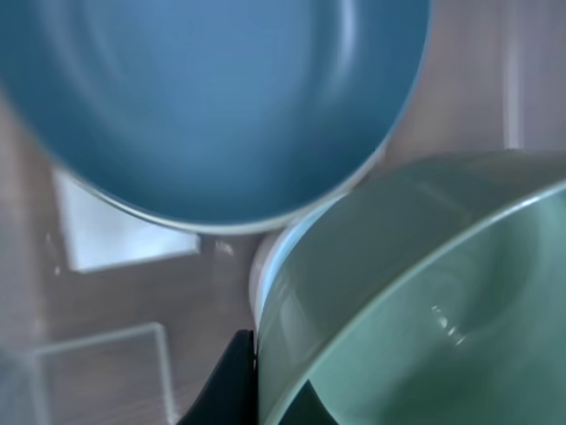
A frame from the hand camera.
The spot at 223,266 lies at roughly 24.2cm from the camera.
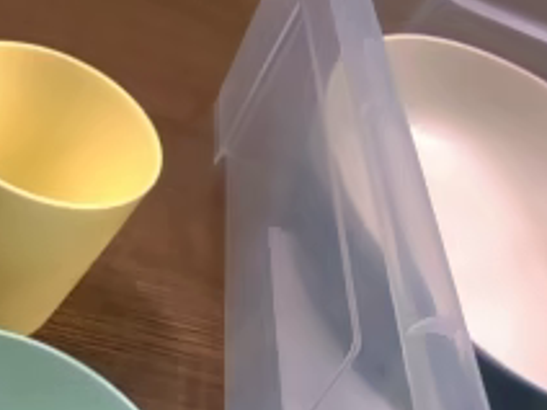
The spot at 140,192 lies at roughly 24.5cm from the camera.
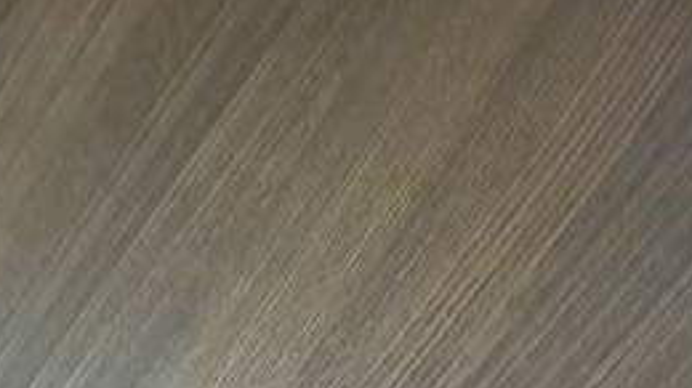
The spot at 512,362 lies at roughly 31.7cm from the camera.
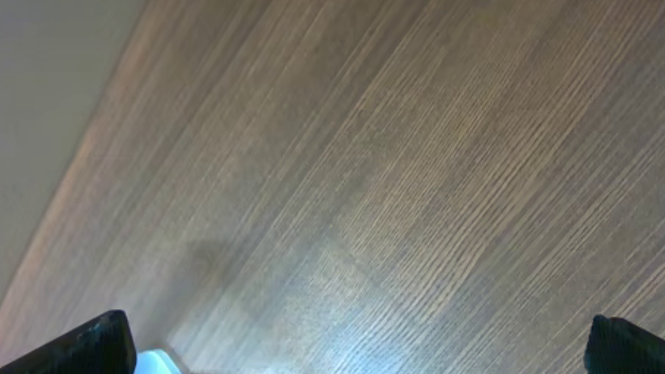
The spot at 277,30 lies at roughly 39.4cm from the camera.
